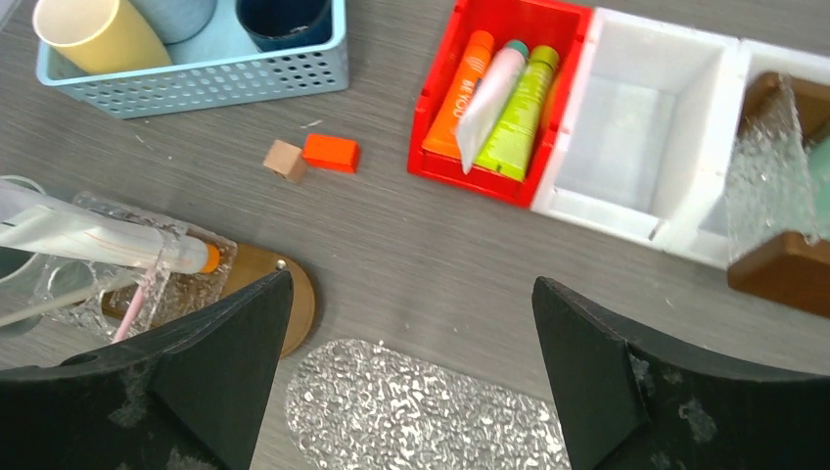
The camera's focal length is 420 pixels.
What left-right shift would put the TCP in line with the cream-yellow mug?
left: 281 millimeters

Side offset from my fingertips to the small brown block at (284,162)?
left: 128 millimeters

